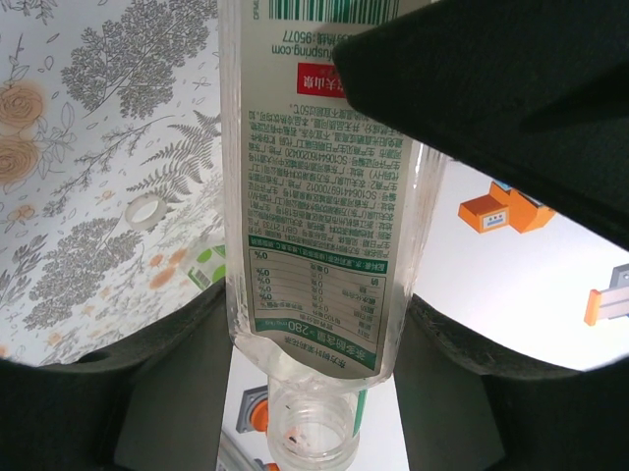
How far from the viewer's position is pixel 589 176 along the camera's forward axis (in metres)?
0.064

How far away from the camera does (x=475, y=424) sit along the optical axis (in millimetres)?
62

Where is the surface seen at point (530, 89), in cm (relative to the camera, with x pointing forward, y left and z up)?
(6.2, -3.5, 2.3)

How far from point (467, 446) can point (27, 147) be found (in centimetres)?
30.5

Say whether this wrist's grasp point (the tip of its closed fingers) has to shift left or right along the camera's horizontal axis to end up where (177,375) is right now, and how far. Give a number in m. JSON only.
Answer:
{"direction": "left", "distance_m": 0.026}

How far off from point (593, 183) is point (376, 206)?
0.138ft

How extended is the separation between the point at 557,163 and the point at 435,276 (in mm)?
708

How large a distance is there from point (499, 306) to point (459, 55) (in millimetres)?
735

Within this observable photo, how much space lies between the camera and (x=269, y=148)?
0.300ft

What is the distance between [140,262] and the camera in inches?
18.19

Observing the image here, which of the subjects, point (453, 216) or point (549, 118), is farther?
point (453, 216)

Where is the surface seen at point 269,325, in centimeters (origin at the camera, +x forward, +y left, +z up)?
(11.5, 1.4, -2.7)

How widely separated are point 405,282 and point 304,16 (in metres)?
0.066

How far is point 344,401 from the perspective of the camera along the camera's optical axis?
0.462 ft

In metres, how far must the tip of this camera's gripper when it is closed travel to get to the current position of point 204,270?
0.396

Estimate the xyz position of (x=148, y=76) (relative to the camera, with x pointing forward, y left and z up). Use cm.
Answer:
(28.8, 12.6, 11.9)

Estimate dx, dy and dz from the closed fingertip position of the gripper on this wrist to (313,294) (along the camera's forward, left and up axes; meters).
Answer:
(-0.045, -0.001, 0.003)

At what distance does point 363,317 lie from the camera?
10.4 cm

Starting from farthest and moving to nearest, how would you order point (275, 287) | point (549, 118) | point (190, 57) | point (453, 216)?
1. point (453, 216)
2. point (190, 57)
3. point (275, 287)
4. point (549, 118)

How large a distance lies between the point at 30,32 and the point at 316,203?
0.732ft

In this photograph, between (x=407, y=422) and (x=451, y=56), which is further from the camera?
(x=407, y=422)

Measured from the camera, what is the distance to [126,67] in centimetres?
26.9

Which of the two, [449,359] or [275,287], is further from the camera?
[275,287]

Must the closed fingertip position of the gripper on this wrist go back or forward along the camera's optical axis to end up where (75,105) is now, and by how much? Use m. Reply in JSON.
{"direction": "forward", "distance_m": 0.112}

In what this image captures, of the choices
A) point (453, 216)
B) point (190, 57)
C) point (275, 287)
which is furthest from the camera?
point (453, 216)

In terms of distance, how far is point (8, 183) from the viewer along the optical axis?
26.4 cm

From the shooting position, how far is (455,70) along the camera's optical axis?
6.5 centimetres
